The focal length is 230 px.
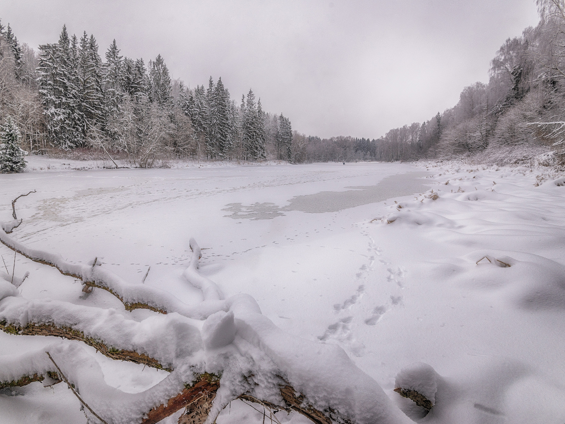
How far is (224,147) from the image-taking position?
41551 millimetres

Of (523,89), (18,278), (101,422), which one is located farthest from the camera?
(523,89)

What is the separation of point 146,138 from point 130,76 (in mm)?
17605

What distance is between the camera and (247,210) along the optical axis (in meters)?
6.73

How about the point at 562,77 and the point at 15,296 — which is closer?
the point at 15,296

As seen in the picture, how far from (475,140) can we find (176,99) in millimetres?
48970

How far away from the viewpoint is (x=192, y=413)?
1139 mm

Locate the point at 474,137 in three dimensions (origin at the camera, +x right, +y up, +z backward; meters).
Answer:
(24.65, 9.60, -30.61)

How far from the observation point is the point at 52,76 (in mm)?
26725

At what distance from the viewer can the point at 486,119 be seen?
3002 centimetres

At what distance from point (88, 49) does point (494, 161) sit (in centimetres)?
5003

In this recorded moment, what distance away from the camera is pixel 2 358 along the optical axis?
1.22 metres

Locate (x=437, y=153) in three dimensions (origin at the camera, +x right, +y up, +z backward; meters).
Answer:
(29.42, 11.15, -44.86)

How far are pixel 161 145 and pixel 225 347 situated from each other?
98.1 feet

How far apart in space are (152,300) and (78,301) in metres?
1.47

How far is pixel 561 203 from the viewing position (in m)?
5.32

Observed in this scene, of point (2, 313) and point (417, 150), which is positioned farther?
point (417, 150)

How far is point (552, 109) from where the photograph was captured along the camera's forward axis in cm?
1219

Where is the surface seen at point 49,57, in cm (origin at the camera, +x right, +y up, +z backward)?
(-2729, 1800, -2639)

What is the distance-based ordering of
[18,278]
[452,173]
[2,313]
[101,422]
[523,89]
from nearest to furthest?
[101,422], [2,313], [18,278], [452,173], [523,89]

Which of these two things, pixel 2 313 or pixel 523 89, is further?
pixel 523 89

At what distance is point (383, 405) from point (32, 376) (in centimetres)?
172

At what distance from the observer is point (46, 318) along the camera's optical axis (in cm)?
136
